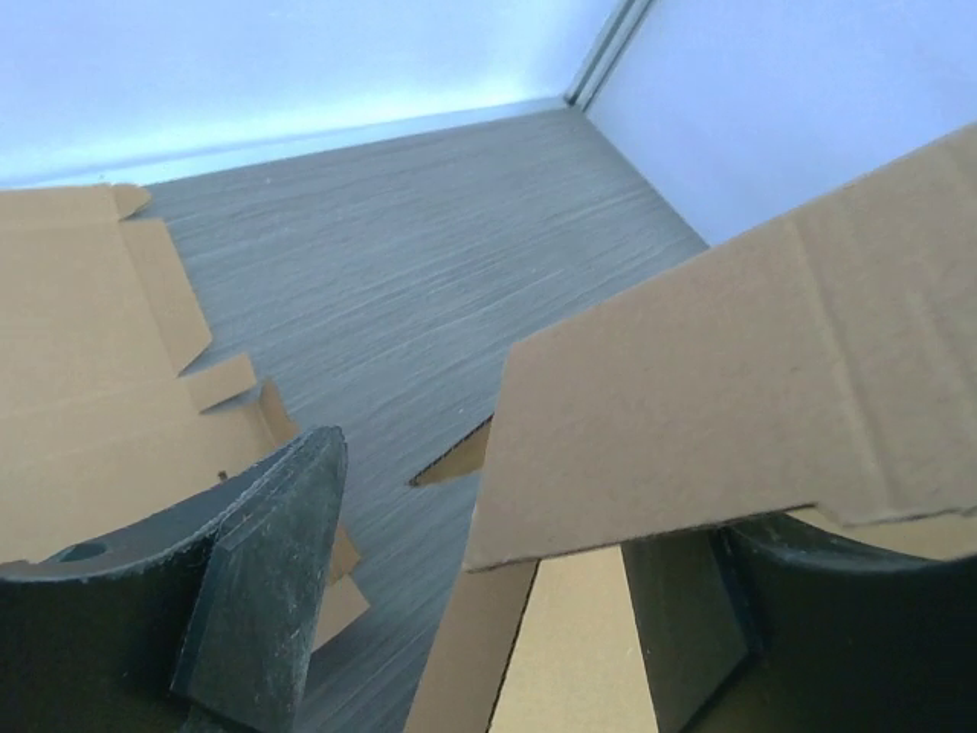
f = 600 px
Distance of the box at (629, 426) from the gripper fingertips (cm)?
Approximately 3.9 cm.

